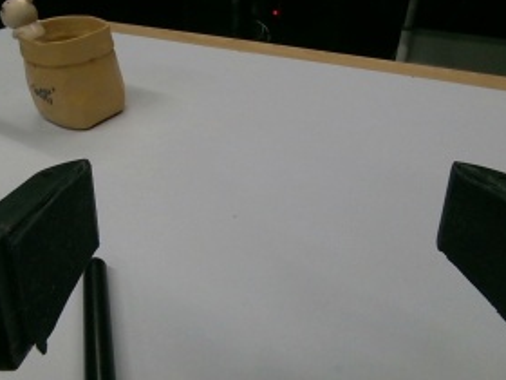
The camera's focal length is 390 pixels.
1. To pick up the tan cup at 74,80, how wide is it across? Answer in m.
0.076 m
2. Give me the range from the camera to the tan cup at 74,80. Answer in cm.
31.1 cm
